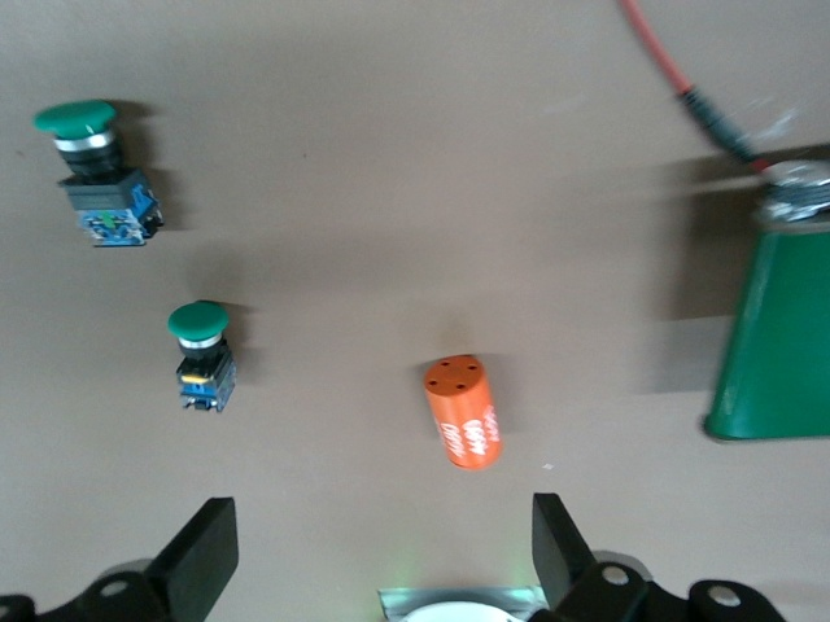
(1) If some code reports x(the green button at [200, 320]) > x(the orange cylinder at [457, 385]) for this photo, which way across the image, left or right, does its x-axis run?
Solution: Left.
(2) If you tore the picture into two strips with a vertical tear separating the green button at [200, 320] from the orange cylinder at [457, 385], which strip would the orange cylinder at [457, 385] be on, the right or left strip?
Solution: Right.
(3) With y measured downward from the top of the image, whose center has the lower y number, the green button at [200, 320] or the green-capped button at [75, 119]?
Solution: The green-capped button.
